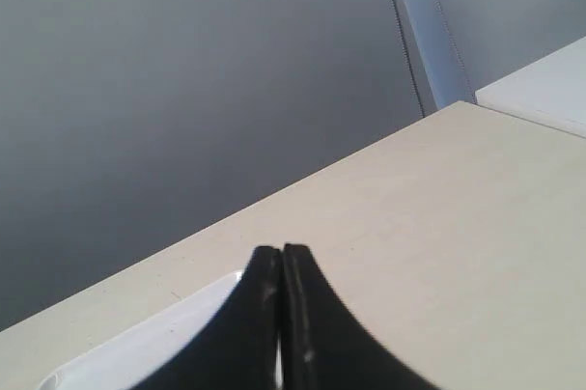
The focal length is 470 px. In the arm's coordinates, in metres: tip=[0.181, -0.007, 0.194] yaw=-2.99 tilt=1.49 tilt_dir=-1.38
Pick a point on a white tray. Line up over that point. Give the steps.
White tray: pixel (143, 350)
Where the gripper would land: below the image
Error right in the image: about -0.268 m
Error up in the image: about 0.270 m
Image right, in the arm's axes = (cos(yaw), sin(yaw)) = (cos(-2.99), sin(-2.99)) = (-0.989, -0.151)
Image up, in the arm's axes = (-sin(yaw), cos(yaw)) = (0.151, -0.989)
Move = error right * image right + error up * image up = -0.268 * (-0.989, -0.151) + 0.270 * (0.151, -0.989) = (0.306, -0.227) m
New position = tip + move = (0.181, -0.007) + (0.306, -0.227) = (0.487, -0.234) m
Length of the move = sqrt(0.306^2 + (-0.227)^2) = 0.381 m
Lined up before moving (within 0.02 m)? 0.381 >= 0.02, so no
